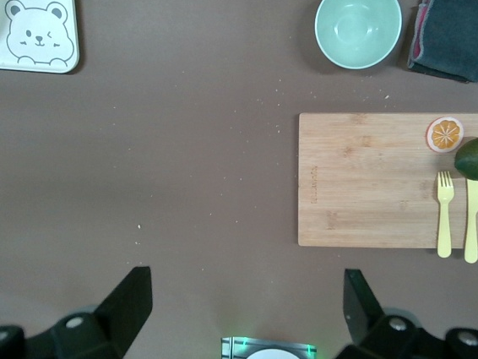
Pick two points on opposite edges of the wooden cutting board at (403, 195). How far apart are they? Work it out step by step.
True span ≈ 23.5 cm
Endpoints: (403, 113), (403, 247)
Apparent span = 247 - 113 = 134 px
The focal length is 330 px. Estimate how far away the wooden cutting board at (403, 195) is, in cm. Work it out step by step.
Distance from the camera = focal length * true span / apparent span = 330 * 23.5 / 134 = 57.9 cm
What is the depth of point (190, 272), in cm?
63.5
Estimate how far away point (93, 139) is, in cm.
58.1
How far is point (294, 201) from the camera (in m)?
0.583
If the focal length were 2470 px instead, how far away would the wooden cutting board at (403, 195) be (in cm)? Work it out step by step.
Distance from the camera = focal length * true span / apparent span = 2470 * 23.5 / 134 = 433.2 cm
